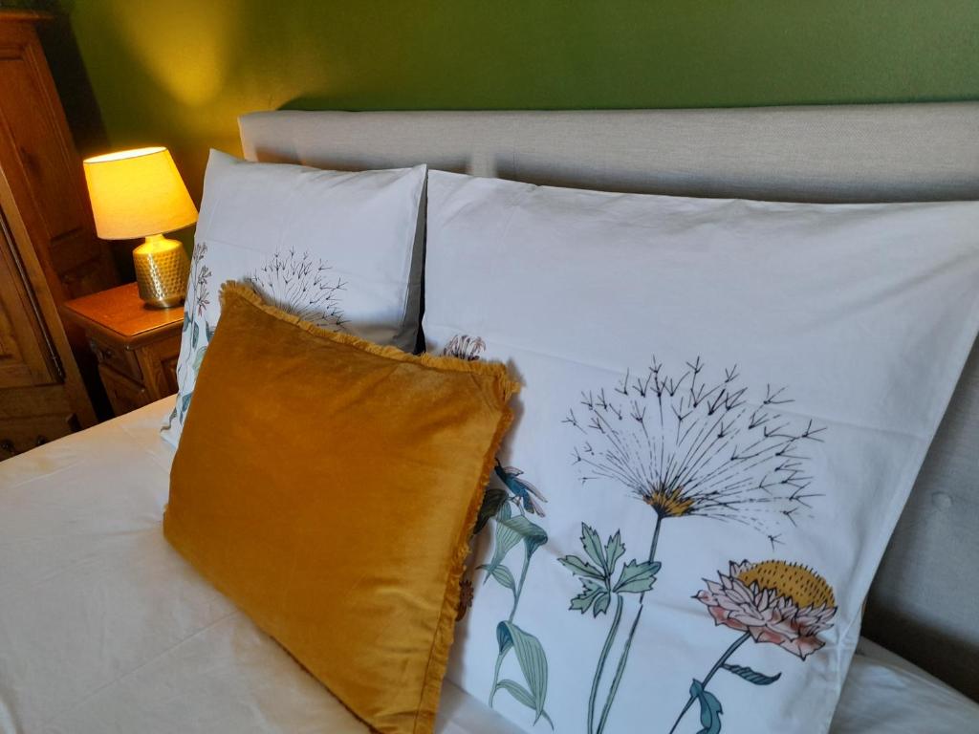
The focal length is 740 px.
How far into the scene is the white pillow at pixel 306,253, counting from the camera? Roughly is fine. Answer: I'd estimate 59 in.
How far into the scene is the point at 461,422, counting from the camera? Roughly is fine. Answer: I'd estimate 42 in.
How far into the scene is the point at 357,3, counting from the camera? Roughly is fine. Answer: I'd estimate 72 in.
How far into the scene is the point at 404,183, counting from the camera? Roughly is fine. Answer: I'd estimate 56 in.
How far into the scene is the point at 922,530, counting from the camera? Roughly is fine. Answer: I'd estimate 42 in.
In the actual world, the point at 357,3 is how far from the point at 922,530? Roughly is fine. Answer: Approximately 65 in.
